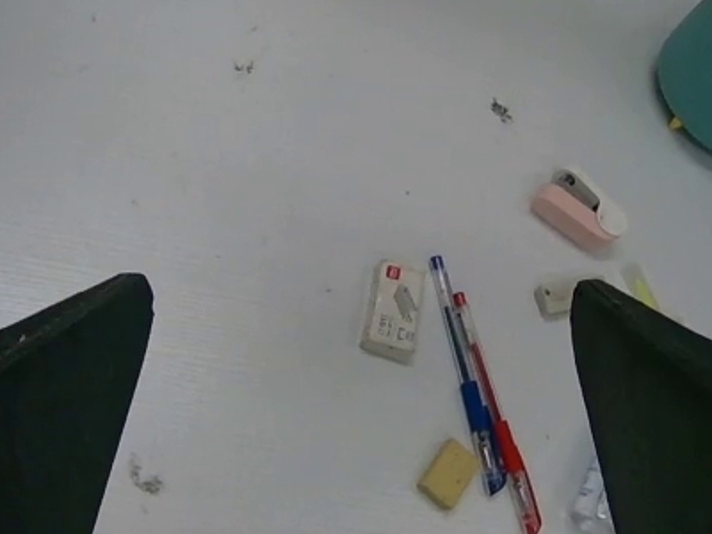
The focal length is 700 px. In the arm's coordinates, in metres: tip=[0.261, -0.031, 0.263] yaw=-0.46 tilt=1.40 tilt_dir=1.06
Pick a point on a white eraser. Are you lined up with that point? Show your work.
White eraser: at (399, 283)
Where the gripper would land if lowered straight down: (212, 469)
Offset right in the image ≈ 0.097 m
Offset up in the image ≈ 0.113 m
Image right, in the arm's axes = (cos(yaw), sin(yaw)) = (cos(-0.46), sin(-0.46)) = (0.896, -0.444)
Image up, in the arm's axes = (-sin(yaw), cos(yaw)) = (0.444, 0.896)
Move = offset right × image right + offset up × image up = 0.097 × (0.896, -0.444) + 0.113 × (0.444, 0.896) = (0.137, 0.058) m
Target = tip + move = (0.261, -0.031) + (0.137, 0.058) = (0.398, 0.027) m
Distance to move = √(0.137² + 0.058²) = 0.149 m
Lined up (within 0.02 m)? 0.149 ≥ 0.02, so no
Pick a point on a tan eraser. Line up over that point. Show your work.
Tan eraser: at (454, 465)
Where the gripper would land if lowered straight down: (212, 469)
Offset right in the image ≈ 0.133 m
Offset up in the image ≈ 0.009 m
Image right, in the arm's axes = (cos(yaw), sin(yaw)) = (cos(-0.46), sin(-0.46)) = (0.896, -0.444)
Image up, in the arm's axes = (-sin(yaw), cos(yaw)) = (0.444, 0.896)
Move = offset right × image right + offset up × image up = 0.133 × (0.896, -0.444) + 0.009 × (0.444, 0.896) = (0.123, -0.051) m
Target = tip + move = (0.261, -0.031) + (0.123, -0.051) = (0.384, -0.082) m
Distance to move = √(0.123² + (-0.051)²) = 0.133 m
Lined up to begin with (within 0.02 m)? 0.133 ≥ 0.02, so no
